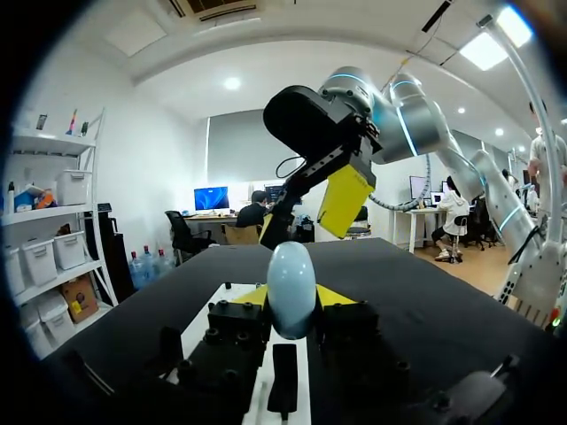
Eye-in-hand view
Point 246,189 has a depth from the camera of 281 cm.
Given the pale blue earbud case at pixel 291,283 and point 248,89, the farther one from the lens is point 248,89.
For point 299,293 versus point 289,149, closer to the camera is point 299,293.
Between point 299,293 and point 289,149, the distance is 285 cm.
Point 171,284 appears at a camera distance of 33 cm.
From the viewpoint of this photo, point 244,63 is 151 cm away.
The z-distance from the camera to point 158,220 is 203 cm.
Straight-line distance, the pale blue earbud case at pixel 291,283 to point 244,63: 231 cm.
